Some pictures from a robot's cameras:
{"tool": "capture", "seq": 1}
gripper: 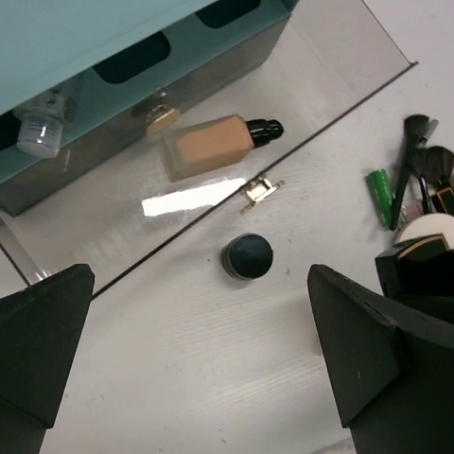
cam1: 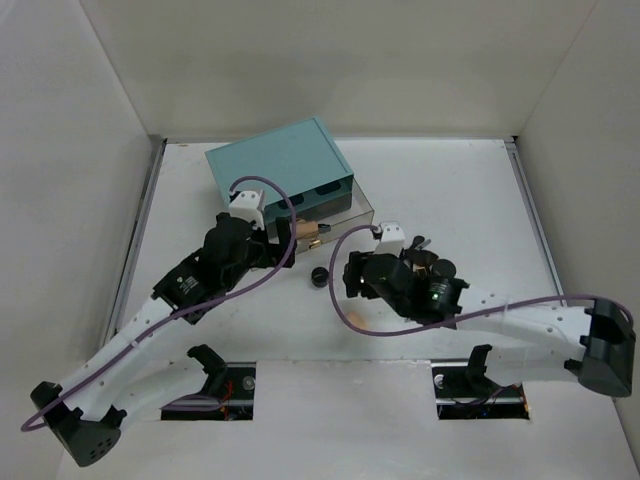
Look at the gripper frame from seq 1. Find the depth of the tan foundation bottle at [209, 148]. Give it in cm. around 28.4 cm
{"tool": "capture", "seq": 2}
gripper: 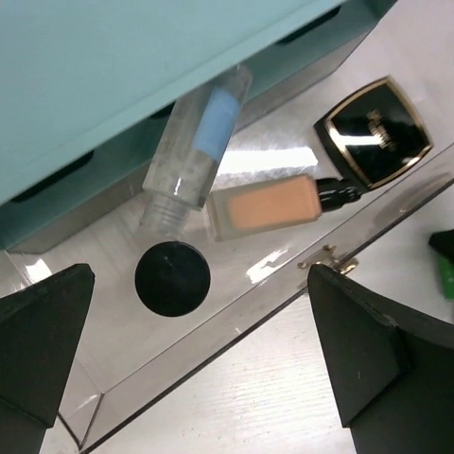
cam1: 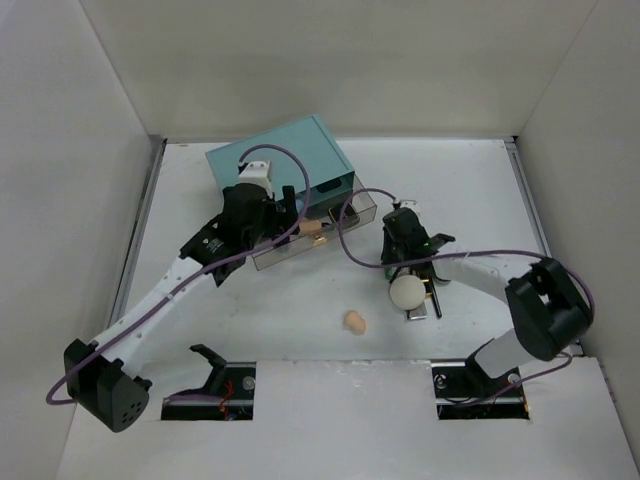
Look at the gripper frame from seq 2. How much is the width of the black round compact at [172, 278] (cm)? around 4.5 cm
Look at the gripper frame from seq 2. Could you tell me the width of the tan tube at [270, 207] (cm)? around 3.0 cm
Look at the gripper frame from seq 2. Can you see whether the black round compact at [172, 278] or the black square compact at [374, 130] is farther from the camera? the black square compact
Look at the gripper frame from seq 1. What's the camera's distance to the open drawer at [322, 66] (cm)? around 46.2 cm
